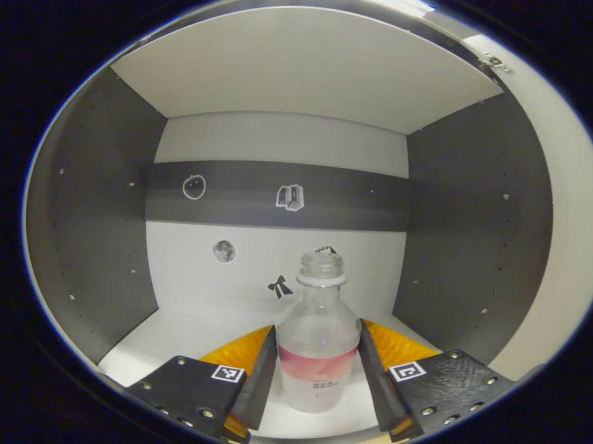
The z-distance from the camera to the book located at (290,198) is 31.8 cm.
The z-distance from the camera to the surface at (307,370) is 9.6 cm.
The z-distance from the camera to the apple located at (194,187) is 29.6 cm.
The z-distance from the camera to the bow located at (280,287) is 32.2 cm.
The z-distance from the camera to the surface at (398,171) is 34.4 cm.
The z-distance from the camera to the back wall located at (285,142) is 31.3 cm.
